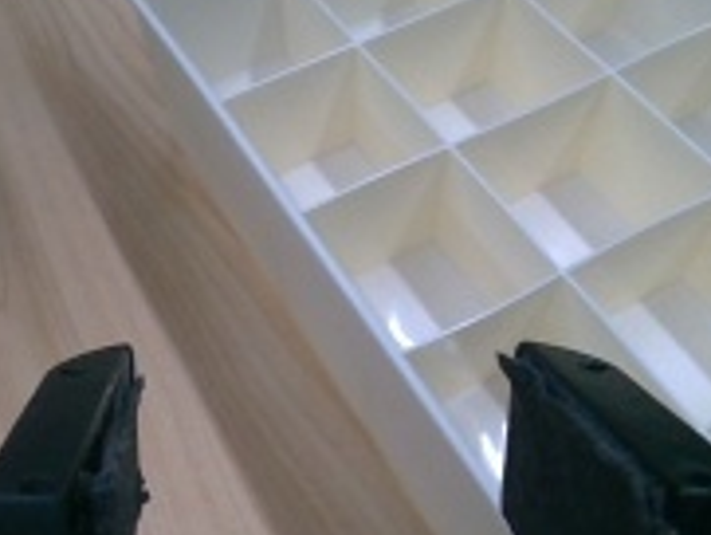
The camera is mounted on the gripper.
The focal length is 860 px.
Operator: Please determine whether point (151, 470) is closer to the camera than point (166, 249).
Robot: Yep.
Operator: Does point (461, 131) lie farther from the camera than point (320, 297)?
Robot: Yep.
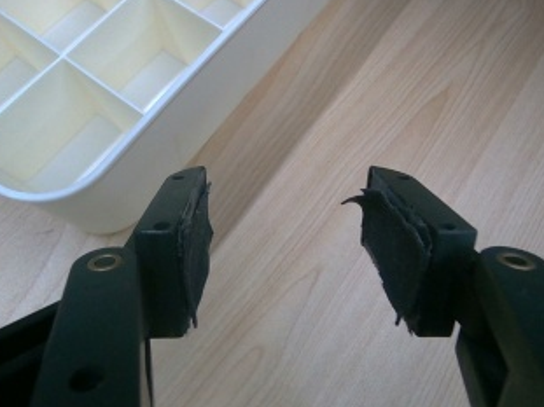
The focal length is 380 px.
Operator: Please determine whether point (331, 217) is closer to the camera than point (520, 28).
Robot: Yep.
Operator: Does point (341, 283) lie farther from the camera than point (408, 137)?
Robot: Nope.
